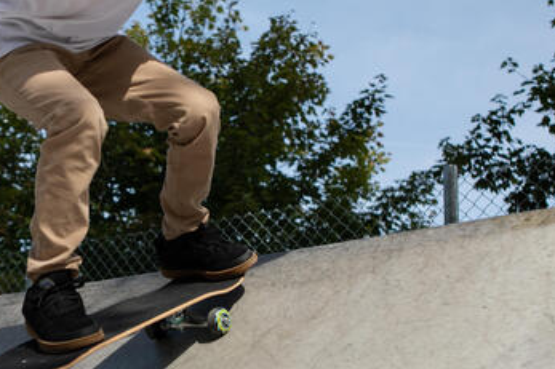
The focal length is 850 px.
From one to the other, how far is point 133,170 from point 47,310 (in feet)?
40.4

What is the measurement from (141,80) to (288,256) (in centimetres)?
127

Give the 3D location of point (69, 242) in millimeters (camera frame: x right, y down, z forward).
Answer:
(-884, 246, 3559)

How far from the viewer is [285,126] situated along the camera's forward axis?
1631 cm

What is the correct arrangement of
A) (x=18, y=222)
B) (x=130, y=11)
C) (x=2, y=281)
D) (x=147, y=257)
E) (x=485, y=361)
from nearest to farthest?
1. (x=485, y=361)
2. (x=130, y=11)
3. (x=147, y=257)
4. (x=2, y=281)
5. (x=18, y=222)

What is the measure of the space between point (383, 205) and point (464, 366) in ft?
24.5

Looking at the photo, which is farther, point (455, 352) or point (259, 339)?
point (259, 339)

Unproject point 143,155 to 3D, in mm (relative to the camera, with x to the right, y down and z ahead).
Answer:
(-2432, -520, 15250)

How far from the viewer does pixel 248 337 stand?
3967mm

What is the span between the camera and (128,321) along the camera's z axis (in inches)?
143

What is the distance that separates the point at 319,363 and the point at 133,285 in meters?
1.70

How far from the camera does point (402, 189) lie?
36.1ft

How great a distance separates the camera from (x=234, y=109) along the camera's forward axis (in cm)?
1638

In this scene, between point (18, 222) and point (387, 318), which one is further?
point (18, 222)

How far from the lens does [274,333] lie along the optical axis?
3.92 meters

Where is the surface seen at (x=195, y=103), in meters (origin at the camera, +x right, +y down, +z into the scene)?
(-0.37, -0.37, 3.87)

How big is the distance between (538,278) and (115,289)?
2.45 meters

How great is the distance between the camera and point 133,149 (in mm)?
15216

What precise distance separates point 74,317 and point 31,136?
42.2 feet

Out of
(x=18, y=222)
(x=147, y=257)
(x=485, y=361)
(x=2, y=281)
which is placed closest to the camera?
(x=485, y=361)

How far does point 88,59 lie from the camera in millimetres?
3932

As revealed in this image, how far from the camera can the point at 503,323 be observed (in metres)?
3.34

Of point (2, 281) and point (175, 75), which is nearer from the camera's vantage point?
point (175, 75)
